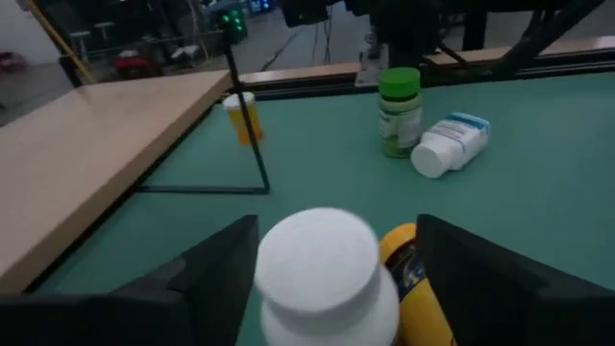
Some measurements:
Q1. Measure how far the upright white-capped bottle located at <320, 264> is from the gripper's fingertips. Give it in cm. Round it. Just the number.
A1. 2

